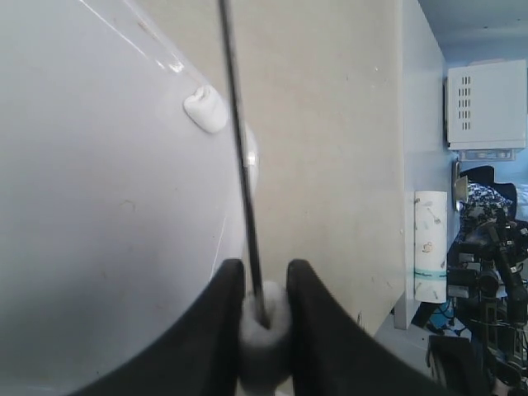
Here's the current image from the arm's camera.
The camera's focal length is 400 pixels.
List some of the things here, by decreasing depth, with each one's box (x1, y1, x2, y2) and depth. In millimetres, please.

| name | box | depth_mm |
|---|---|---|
| white vented box | [446, 60, 528, 159] | 1285 |
| white paper roll | [414, 191, 447, 304] | 870 |

